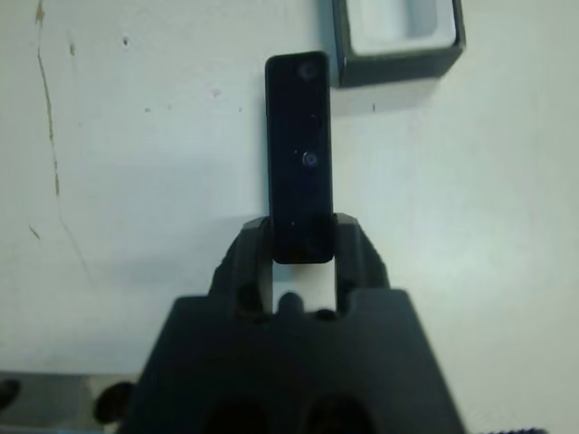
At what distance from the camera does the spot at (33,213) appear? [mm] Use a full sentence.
In this image, the depth of the spot at (33,213) is roughly 142 mm.
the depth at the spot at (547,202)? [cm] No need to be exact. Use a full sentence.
From the lens, the spot at (547,202) is about 13 cm away.
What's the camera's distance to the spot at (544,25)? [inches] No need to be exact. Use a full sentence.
From where the picture was taken, the spot at (544,25) is about 5 in away.
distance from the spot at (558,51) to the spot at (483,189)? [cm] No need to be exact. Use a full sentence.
Measured point to point, the spot at (558,51) and the spot at (483,189) are 8 cm apart.
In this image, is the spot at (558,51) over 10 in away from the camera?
no
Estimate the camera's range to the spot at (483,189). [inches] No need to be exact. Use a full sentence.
Relative to the camera, the spot at (483,189) sits at a depth of 5 in.
